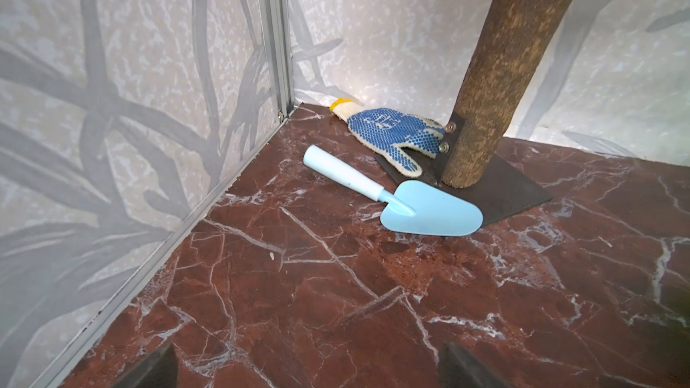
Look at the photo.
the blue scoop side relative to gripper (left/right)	right
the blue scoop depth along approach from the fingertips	19.3 cm
